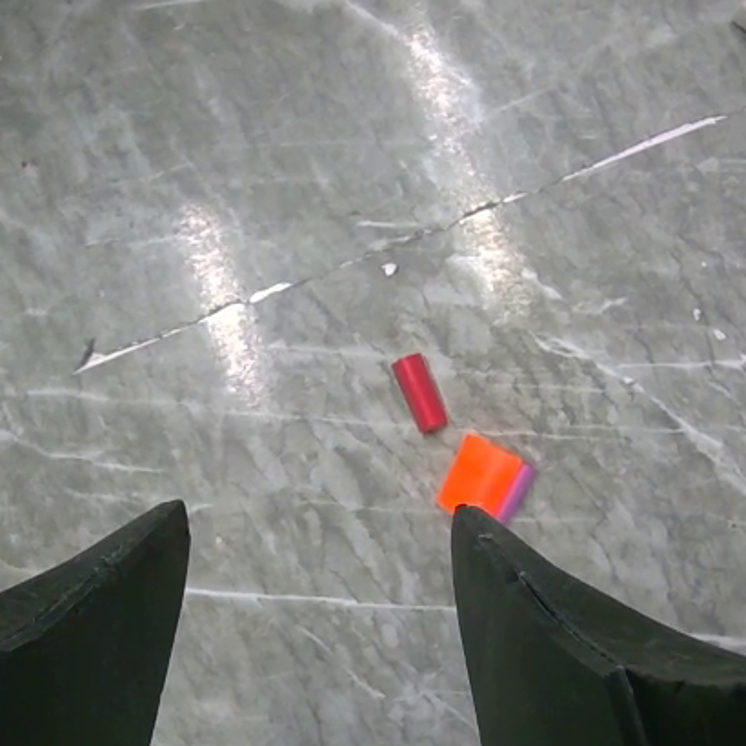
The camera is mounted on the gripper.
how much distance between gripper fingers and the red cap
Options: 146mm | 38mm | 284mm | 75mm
146mm
